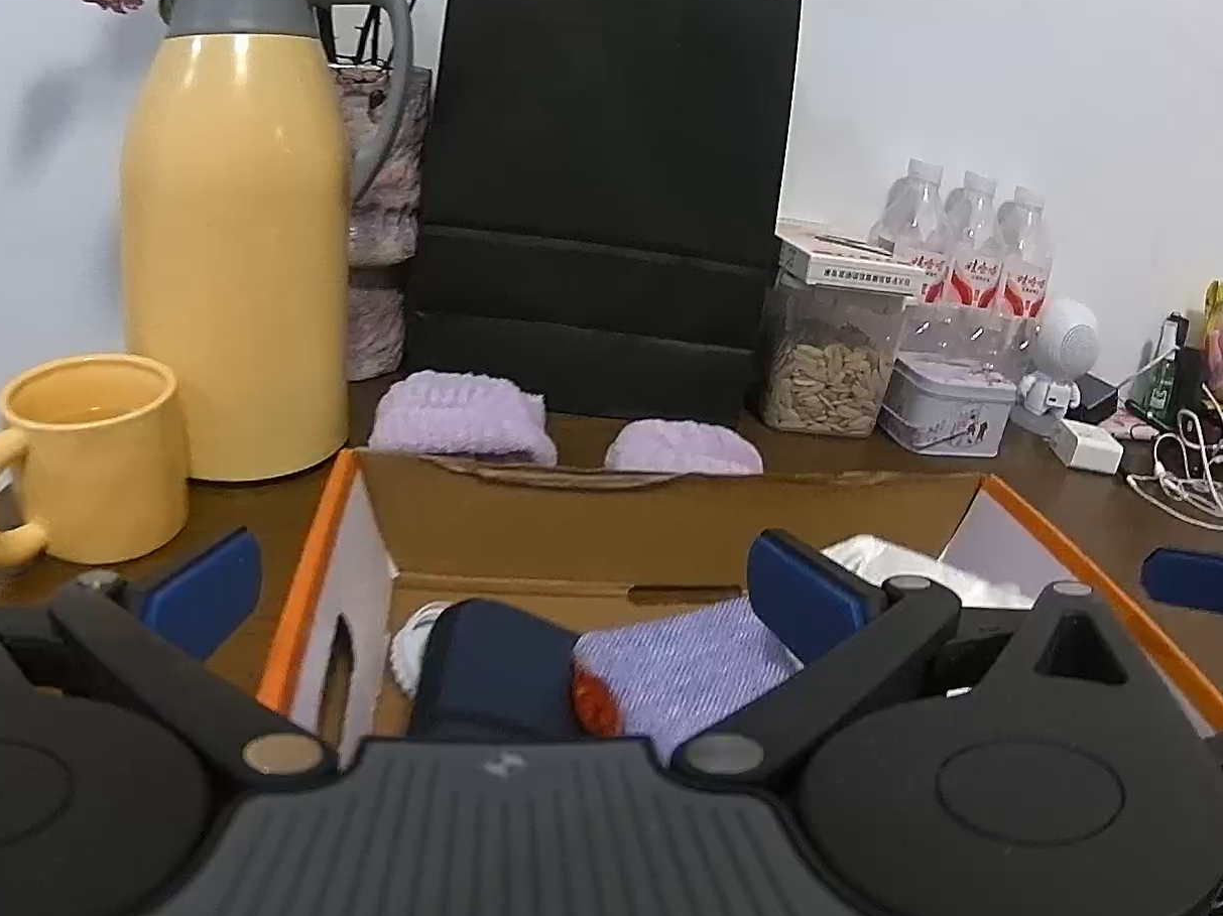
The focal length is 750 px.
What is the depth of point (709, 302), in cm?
52.9
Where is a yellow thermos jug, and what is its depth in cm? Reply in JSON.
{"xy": [239, 182], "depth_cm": 36.4}
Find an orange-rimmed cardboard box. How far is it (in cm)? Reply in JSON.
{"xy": [592, 551], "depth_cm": 33.8}
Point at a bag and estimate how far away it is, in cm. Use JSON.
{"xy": [608, 114], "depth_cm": 50.1}
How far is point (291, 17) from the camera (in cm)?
36.8
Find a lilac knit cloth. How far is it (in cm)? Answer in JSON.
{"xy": [430, 410], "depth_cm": 41.9}
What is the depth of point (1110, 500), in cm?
46.5
